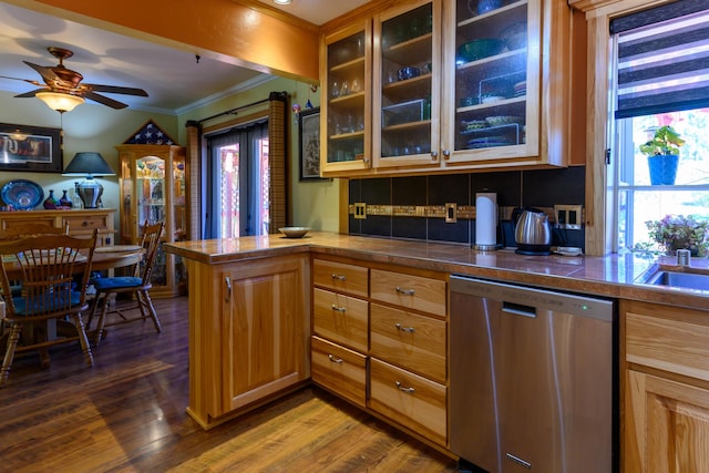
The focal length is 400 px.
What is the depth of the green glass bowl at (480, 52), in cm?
190.8
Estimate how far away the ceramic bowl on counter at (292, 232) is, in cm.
253.1
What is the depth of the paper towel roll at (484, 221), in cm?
199.2
